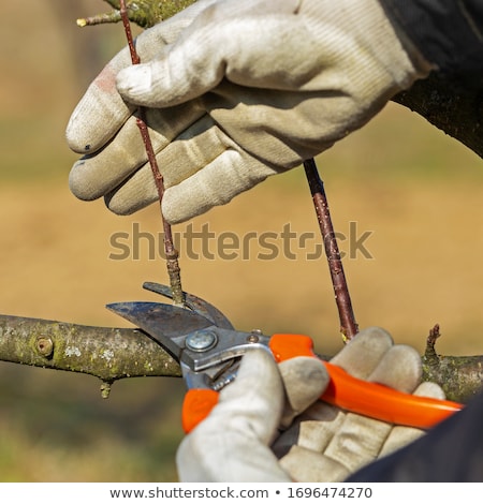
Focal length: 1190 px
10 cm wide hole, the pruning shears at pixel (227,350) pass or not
Yes.

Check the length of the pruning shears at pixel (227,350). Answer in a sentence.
The longest visible dimension of the pruning shears at pixel (227,350) is 20 cm.

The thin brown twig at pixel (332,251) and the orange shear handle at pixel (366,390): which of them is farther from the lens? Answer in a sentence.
Comparing how far the thin brown twig at pixel (332,251) and the orange shear handle at pixel (366,390) are from the camera, the farther is the thin brown twig.

